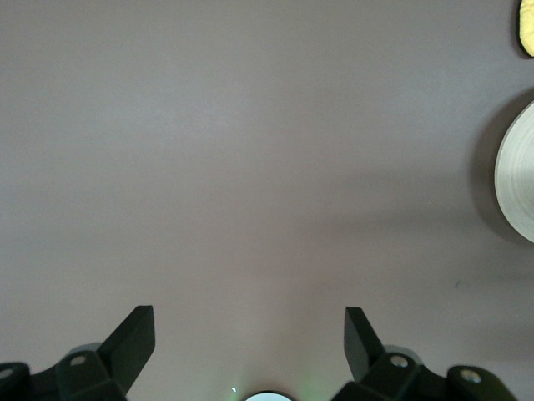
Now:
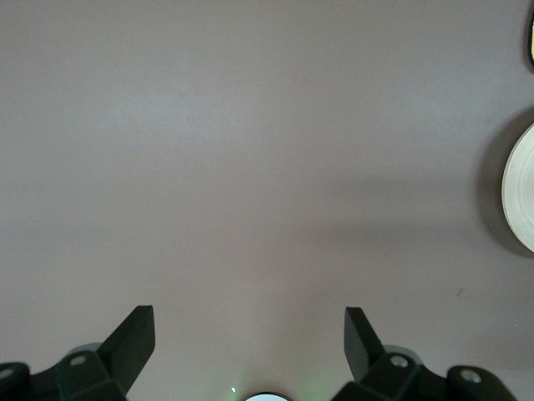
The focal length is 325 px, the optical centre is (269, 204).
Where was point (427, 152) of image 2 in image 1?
[418, 143]
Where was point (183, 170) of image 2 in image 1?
[173, 173]
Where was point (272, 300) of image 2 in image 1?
[268, 299]
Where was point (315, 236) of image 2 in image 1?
[308, 232]
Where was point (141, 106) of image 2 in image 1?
[128, 110]
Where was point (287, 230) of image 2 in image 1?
[280, 229]
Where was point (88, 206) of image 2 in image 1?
[80, 212]
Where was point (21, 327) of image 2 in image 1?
[21, 335]
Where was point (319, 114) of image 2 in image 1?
[307, 110]
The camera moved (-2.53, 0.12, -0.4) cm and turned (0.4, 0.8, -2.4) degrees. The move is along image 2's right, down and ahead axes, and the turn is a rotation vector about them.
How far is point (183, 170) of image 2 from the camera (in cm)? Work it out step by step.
Same point in image 1: (173, 173)
Lens distortion: small
Corrected for the turn = (173, 173) rotated by (-0.4, -0.8, 2.4) degrees = (169, 171)
Parallax in x = 169 - 183 = -14 px
Pixels from centre = 169 - 269 = -100 px
Depth = (focal length * move right - pixels from centre * move ahead) / parallax = (325 * (-2.53) - (-100) * (-0.4)) / (-14) = (-822.25 - 40) / (-14) = -862.25 / (-14) = 61.6 cm
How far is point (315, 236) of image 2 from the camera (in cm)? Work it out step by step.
Same point in image 1: (308, 232)
Lens distortion: small
Corrected for the turn = (308, 232) rotated by (-0.4, -0.8, 2.4) degrees = (302, 236)
Parallax in x = 302 - 315 = -13 px
Pixels from centre = 302 - 269 = 33 px
Depth = (focal length * move right - pixels from centre * move ahead) / parallax = (325 * (-2.53) - 33 * (-0.4)) / (-13) = (-822.25 - (-13.2)) / (-13) = -809.05 / (-13) = 62.2 cm
